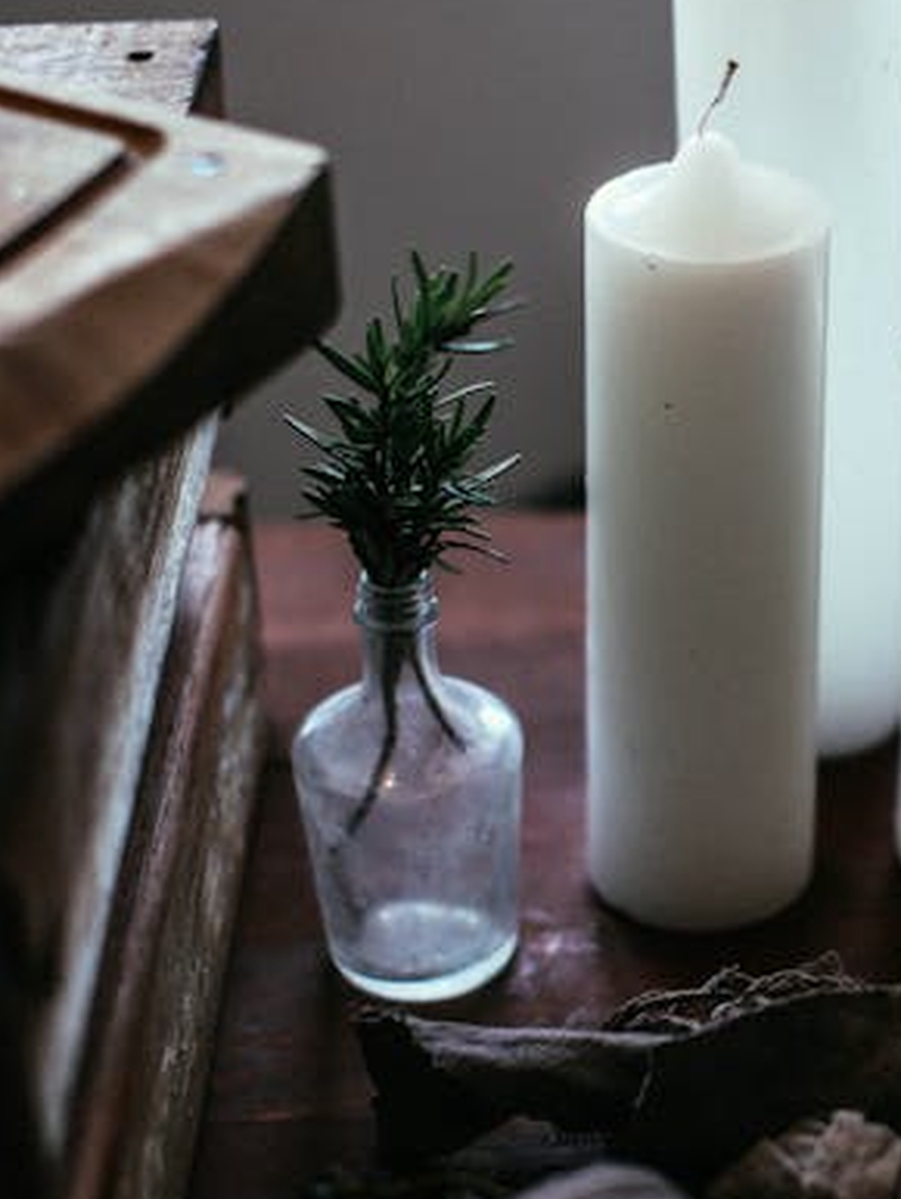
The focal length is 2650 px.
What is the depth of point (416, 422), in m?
0.73
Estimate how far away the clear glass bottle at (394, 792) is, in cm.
78.9
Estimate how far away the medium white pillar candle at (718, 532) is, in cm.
77.2
